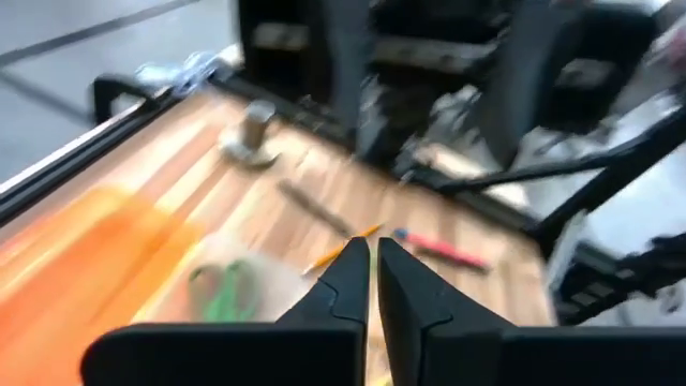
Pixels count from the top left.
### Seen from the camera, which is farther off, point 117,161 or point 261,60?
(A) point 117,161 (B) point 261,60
(A) point 117,161

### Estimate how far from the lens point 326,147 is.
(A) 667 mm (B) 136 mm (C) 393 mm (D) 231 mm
(A) 667 mm

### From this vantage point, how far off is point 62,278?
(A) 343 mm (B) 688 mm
(A) 343 mm

